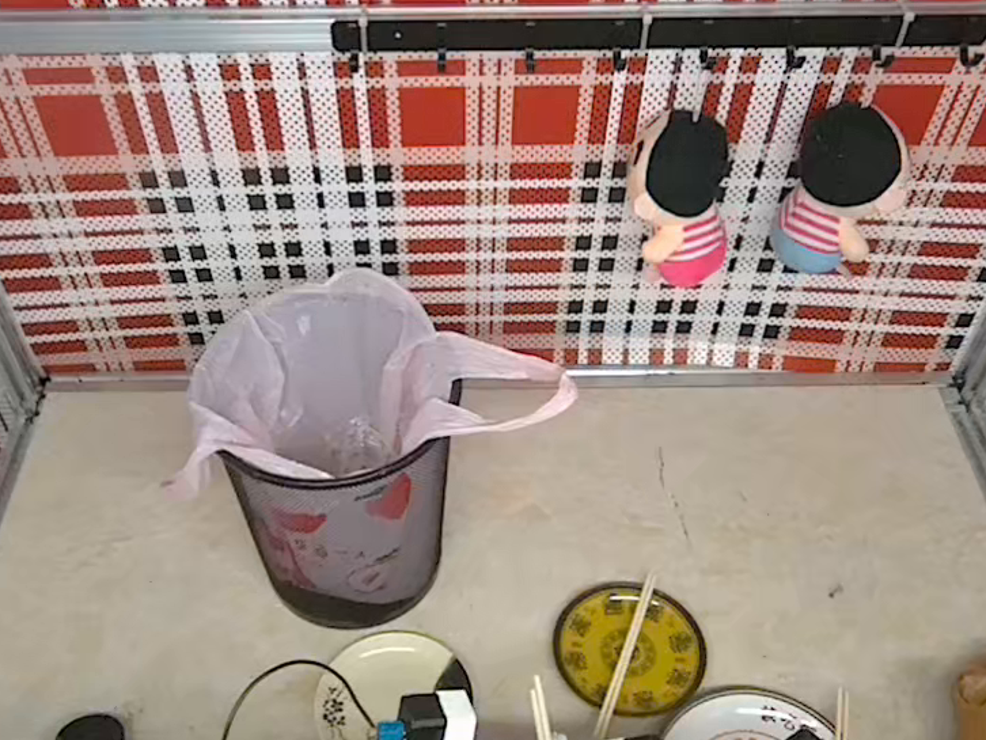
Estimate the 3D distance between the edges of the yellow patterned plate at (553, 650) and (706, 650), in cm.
15.3
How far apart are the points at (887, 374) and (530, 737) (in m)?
0.82
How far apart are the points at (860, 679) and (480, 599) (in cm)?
38.4
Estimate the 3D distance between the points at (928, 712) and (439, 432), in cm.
55.8
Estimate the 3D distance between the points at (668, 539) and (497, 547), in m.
0.19
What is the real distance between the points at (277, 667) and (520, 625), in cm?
43.1
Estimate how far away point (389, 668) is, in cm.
97.6
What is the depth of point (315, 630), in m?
1.03
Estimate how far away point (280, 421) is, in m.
0.98
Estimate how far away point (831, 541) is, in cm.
108.5
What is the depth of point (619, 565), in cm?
106.0
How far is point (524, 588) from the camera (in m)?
1.05
